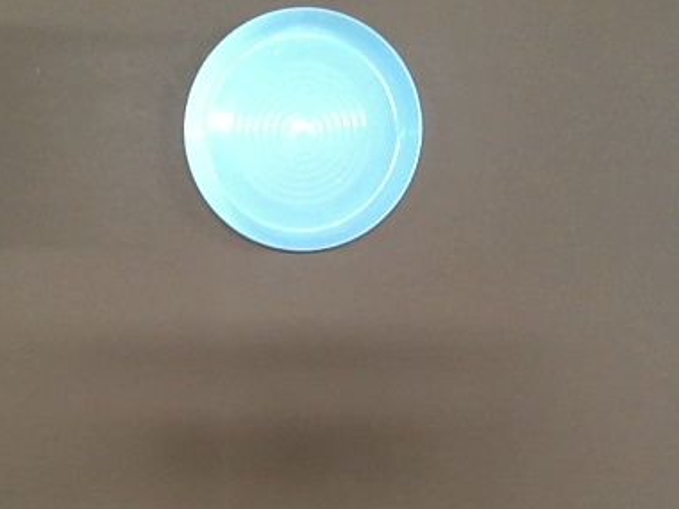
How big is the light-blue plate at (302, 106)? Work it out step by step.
Actual size ≈ 18.7 cm
Edge pixels: (302, 8), (302, 250)
Size in pixels = 250 - 8 = 242 px
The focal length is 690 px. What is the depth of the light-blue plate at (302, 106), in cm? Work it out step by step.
Distance = focal length × actual size / size in pixels = 690 × 18.7 / 242 = 53.3 cm
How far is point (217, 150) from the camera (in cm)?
55.2
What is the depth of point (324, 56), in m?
0.539
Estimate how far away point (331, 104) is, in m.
0.546
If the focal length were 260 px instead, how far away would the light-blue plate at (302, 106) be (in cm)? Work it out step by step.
Distance = focal length × actual size / size in pixels = 260 × 18.7 / 242 = 20.1 cm
